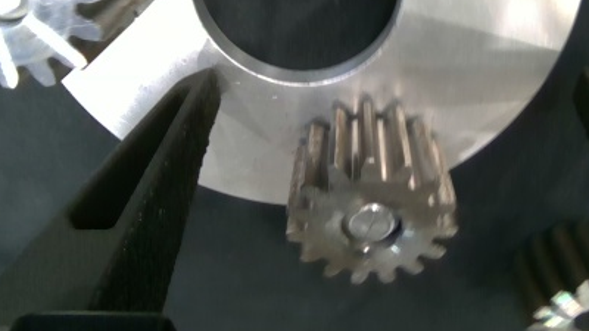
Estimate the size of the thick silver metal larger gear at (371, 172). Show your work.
Real size ≈ 4.4 cm
Edge pixels: (371, 102), (371, 272)
Size in pixels = 272 - 102 = 170 px
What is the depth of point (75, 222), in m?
0.08
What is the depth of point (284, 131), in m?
0.13
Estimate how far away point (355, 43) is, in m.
0.12
